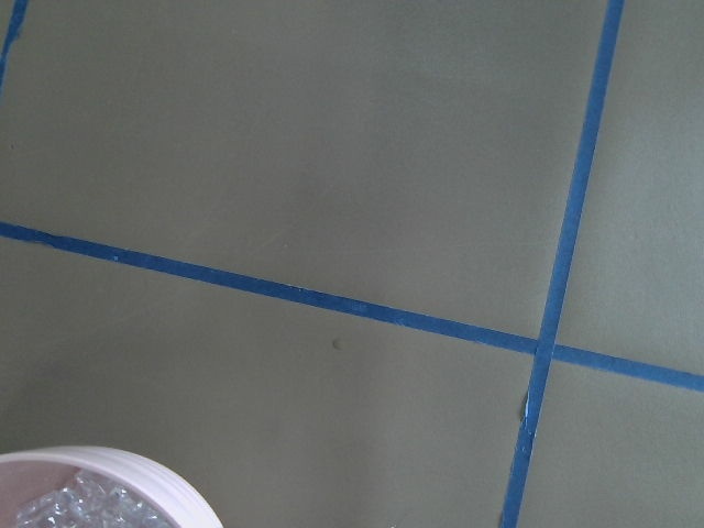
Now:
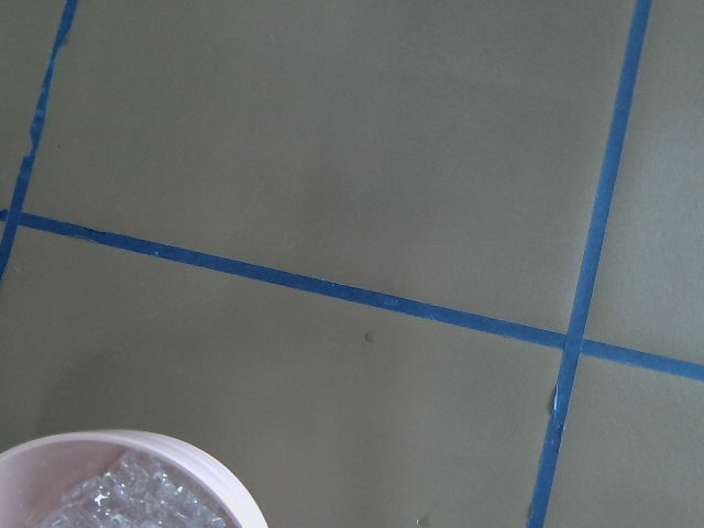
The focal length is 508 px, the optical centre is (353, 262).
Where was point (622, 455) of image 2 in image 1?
[593, 462]
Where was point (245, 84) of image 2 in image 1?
[207, 81]
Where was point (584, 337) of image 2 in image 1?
[556, 342]
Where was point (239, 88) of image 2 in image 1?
[201, 85]
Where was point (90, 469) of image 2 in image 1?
[47, 484]
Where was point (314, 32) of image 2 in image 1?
[278, 27]
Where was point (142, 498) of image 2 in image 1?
[99, 516]
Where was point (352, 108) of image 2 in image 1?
[319, 107]
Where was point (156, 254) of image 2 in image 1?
[116, 259]
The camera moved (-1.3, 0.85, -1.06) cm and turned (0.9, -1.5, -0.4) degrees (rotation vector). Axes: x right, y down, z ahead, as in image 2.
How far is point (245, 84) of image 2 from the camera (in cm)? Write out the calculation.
Same point in image 1: (207, 81)
Lens distortion: small
With the camera's turn undone = (207, 81) rotated by (-0.9, 1.5, 0.4) degrees = (223, 90)
Disparity in x = 223 - 245 = -22 px
Pixels from centre = 223 - 353 = -130 px
Depth = (focal length · move right - pixels from centre · move ahead) / disparity = (508 · (-1.3) - (-130) · (-1.06)) / (-22) = (-660.4 - 137.8) / (-22) = -798.2 / (-22) = 36.3 cm
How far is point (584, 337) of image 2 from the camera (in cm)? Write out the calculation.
Same point in image 1: (556, 342)
Lens distortion: small
With the camera's turn undone = (556, 342) rotated by (-0.9, 1.5, 0.4) degrees = (572, 353)
Disparity in y = 353 - 337 = 16 px
Pixels from centre = 353 - 262 = 91 px
Depth = (focal length · move down - pixels from centre · move ahead) / disparity = (508 · 0.85 - 91 · (-1.06)) / 16 = (431.8 - (-96.46)) / 16 = 528.26 / 16 = 33.0 cm
